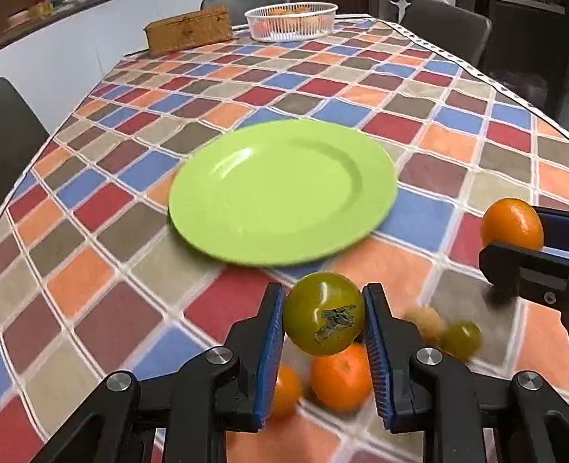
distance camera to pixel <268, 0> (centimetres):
109.5
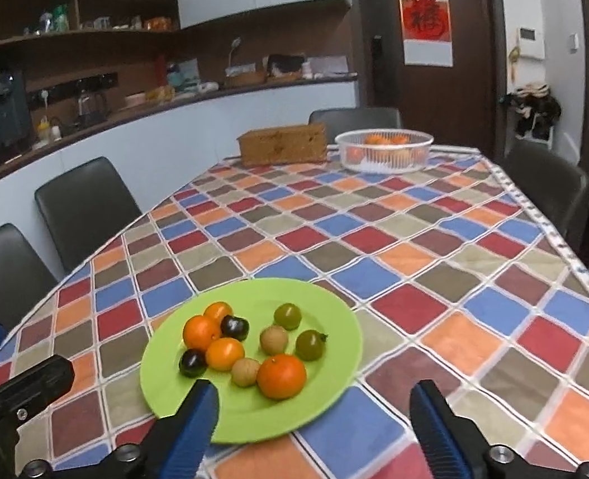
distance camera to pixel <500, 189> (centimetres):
67.5
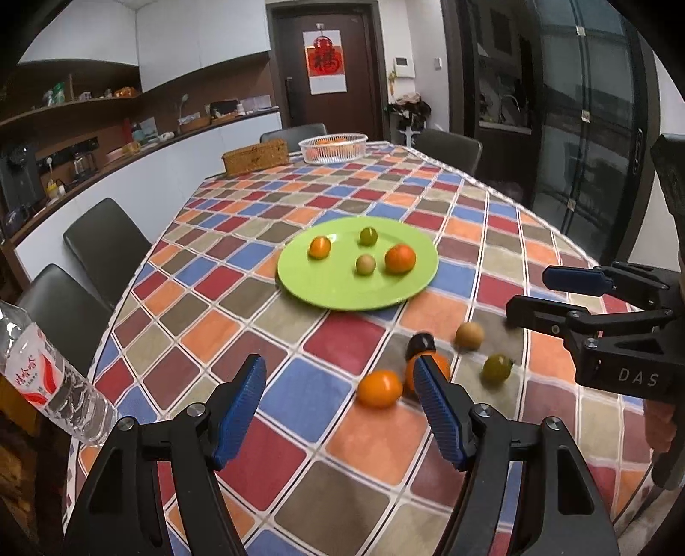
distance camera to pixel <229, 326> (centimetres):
30.0
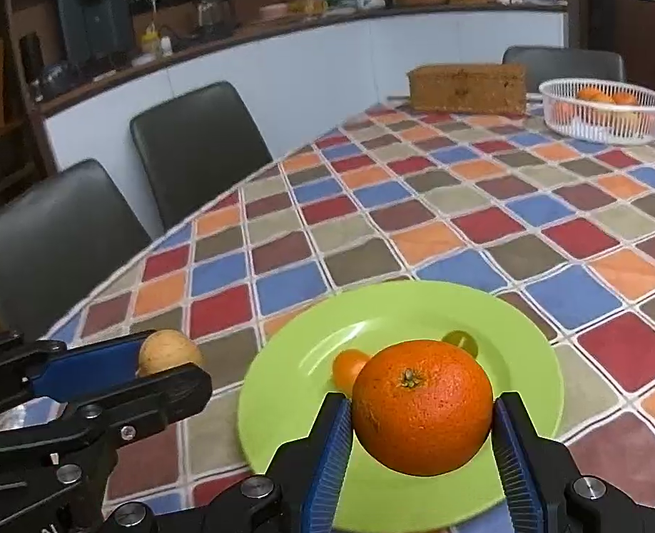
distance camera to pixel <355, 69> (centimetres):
180.4
